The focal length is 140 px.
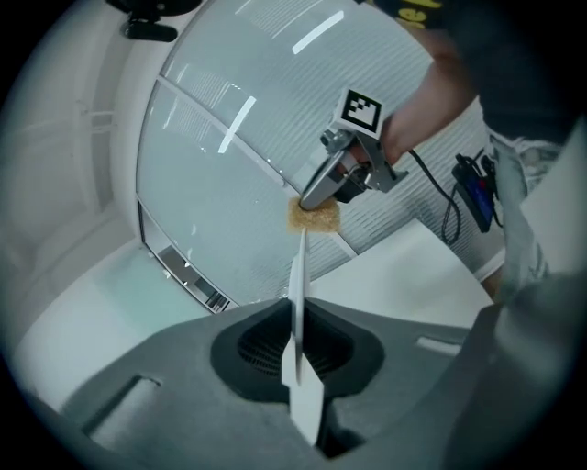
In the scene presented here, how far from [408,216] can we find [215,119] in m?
0.888

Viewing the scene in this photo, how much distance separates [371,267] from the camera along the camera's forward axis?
0.421 metres

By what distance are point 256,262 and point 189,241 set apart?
1.971 feet

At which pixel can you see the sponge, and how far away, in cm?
[315,216], 21.4 cm

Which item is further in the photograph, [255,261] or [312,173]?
[255,261]

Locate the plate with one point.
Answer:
(296, 303)

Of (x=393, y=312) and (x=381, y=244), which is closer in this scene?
(x=393, y=312)

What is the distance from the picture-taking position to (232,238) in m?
0.750

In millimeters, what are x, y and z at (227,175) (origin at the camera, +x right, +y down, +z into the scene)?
(-298, -253, 576)

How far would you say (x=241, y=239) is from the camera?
73.4 centimetres

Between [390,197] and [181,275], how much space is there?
2458mm

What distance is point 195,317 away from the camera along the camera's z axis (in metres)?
1.461

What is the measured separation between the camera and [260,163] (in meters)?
0.502

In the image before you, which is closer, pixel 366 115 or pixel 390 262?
pixel 366 115

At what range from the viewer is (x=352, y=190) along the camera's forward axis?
0.237 metres

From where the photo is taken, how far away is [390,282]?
1.056 ft

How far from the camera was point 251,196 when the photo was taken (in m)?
0.591

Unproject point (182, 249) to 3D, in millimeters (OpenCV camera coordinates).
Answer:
(-961, 159, 1008)

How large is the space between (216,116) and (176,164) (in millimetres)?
414
